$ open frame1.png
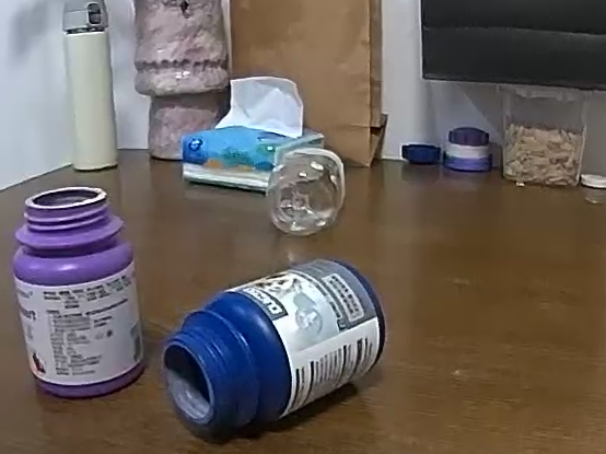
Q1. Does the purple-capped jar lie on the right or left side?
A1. left

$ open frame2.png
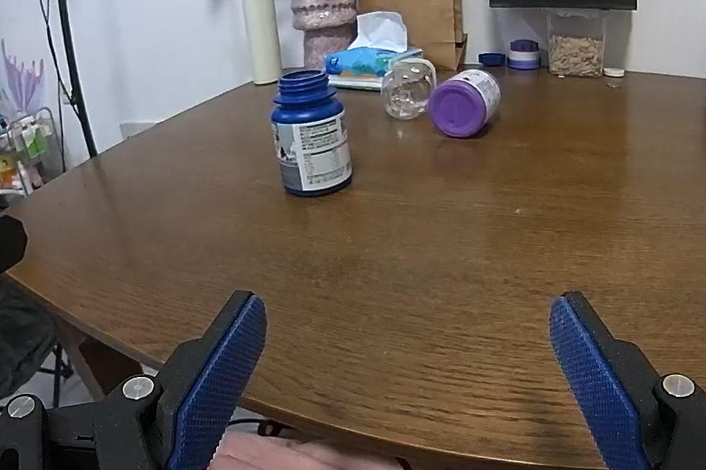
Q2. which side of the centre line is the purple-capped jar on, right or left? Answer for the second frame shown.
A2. right

